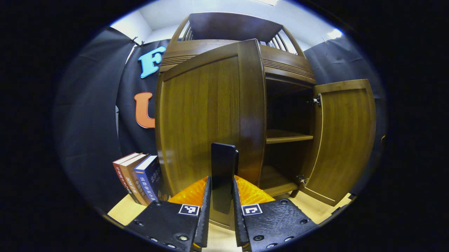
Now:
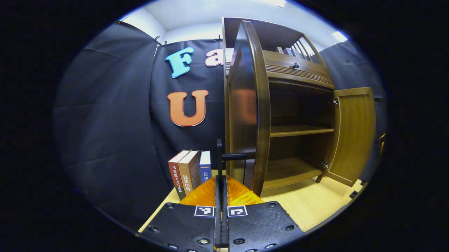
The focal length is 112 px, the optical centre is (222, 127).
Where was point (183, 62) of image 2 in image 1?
[153, 62]
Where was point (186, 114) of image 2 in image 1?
[149, 115]
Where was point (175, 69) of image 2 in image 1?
[145, 69]
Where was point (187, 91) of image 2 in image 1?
[153, 92]
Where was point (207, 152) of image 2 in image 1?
[153, 157]
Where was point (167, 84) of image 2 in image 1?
[135, 85]
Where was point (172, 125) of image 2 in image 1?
[137, 126]
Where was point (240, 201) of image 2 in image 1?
on the gripper
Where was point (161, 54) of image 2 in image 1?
[136, 54]
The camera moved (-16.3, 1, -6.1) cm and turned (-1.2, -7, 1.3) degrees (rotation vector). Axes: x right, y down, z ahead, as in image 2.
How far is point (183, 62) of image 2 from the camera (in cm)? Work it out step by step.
In image 1: (153, 62)
Lens distortion: too large to triangulate
Depth ≈ 72.4 cm
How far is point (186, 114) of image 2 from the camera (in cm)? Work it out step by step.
In image 1: (149, 115)
Lens distortion: too large to triangulate
Depth ≈ 76.8 cm
